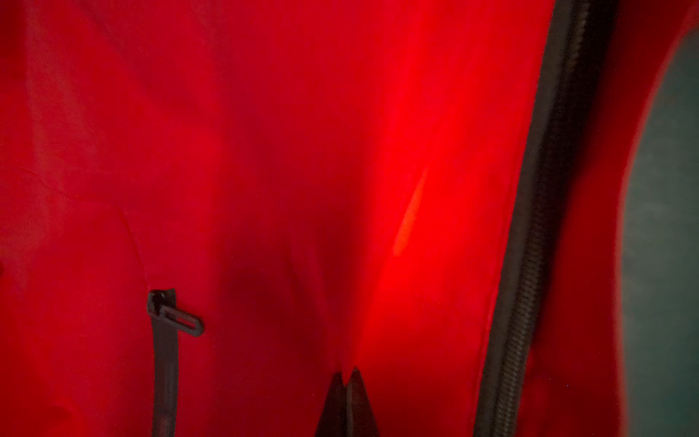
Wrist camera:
How far does the point at (x=311, y=394) lie from the point of view of this shot?
A. 11.9 cm B. 24.3 cm
=> A
Which is at a greater distance from the camera, the point at (x=519, y=142) or the point at (x=204, y=196)?
A. the point at (x=204, y=196) B. the point at (x=519, y=142)
=> A
Judging by depth only, is the point at (x=211, y=15) nearer to the viewer than the point at (x=572, y=171)?
A. Yes B. No
=> B
For the log: distance between the point at (x=204, y=196) and the point at (x=133, y=129)?
A. 4.8 cm B. 8.4 cm C. 2.7 cm
=> A
